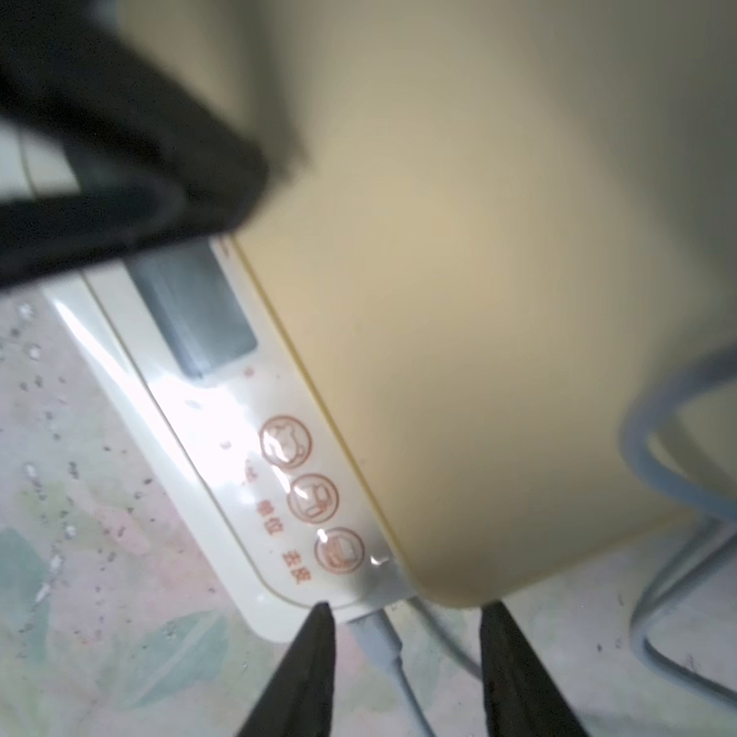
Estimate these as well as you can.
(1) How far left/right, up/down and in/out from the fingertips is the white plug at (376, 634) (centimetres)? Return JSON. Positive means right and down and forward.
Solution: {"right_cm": -0.8, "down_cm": 4.1, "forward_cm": 2.4}
